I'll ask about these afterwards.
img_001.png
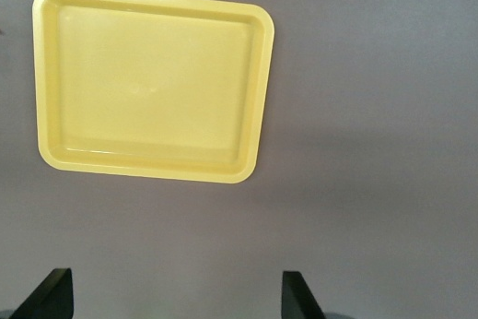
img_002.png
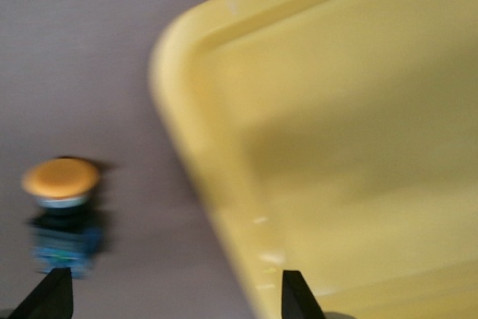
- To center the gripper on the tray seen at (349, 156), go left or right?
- Right.
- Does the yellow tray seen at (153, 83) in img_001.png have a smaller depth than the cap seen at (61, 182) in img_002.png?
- No.
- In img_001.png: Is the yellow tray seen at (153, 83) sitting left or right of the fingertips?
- Left.
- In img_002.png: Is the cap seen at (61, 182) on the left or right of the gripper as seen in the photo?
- Left.
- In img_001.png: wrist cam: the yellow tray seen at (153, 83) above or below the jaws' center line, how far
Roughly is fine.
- Up 5 inches.
